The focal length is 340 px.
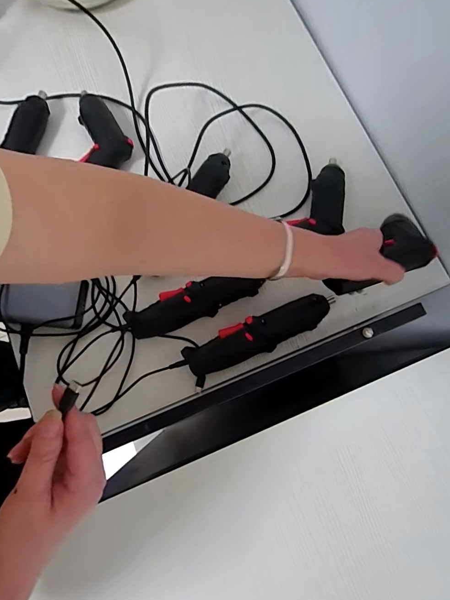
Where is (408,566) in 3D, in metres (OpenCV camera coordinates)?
(0.216, 0.313, 0.401)

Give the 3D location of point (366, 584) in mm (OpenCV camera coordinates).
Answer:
(166, 334, 401)

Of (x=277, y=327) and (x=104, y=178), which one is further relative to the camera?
(x=277, y=327)

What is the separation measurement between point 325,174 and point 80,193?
1.173 ft

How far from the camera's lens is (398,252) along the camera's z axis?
0.40 m

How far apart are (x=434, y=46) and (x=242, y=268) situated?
537mm

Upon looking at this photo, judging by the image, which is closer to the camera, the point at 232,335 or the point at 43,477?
the point at 43,477

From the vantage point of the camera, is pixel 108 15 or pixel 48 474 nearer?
pixel 48 474

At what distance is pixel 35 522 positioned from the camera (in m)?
0.23

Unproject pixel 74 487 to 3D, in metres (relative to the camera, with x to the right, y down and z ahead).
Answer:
(-0.106, 0.131, 0.241)

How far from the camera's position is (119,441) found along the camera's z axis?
360mm

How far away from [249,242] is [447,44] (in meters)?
0.53

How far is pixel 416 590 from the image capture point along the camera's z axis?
15.41 inches

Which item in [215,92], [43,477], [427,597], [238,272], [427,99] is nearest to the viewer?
[43,477]

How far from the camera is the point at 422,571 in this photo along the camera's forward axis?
1.307ft

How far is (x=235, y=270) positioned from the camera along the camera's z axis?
326mm

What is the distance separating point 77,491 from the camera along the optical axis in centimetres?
24.2

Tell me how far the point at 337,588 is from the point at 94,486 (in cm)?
34.9

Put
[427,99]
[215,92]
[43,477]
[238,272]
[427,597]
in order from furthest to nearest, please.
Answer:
[427,99] → [215,92] → [427,597] → [238,272] → [43,477]

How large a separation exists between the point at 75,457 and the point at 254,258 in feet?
0.70

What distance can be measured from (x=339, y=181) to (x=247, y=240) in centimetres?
24.9

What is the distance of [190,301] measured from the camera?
438mm

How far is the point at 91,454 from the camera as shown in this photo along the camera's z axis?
9.91 inches
